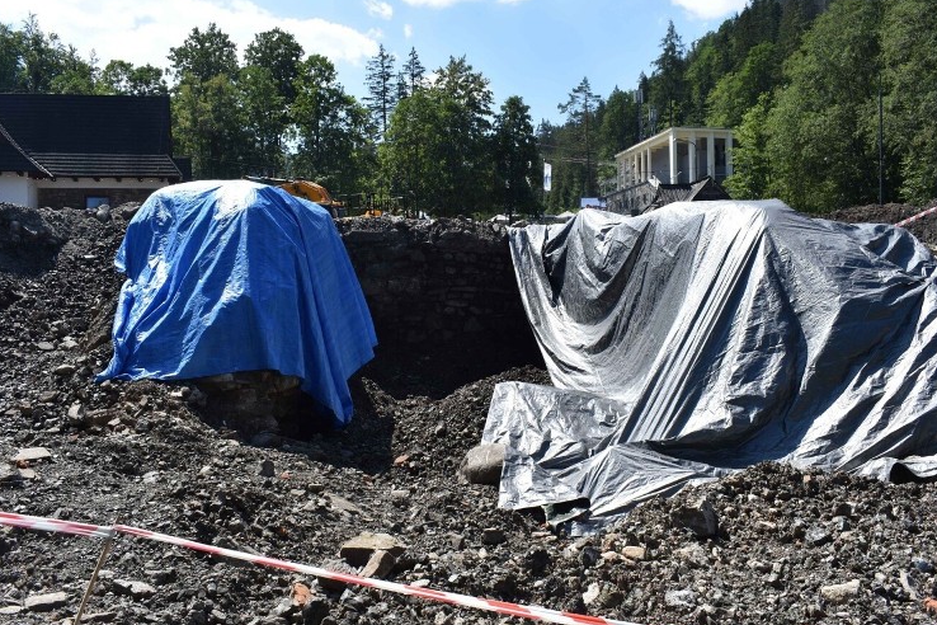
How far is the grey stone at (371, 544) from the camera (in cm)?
489.1
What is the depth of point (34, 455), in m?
5.680
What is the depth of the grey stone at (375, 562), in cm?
467.6
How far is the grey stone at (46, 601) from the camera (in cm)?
394.3
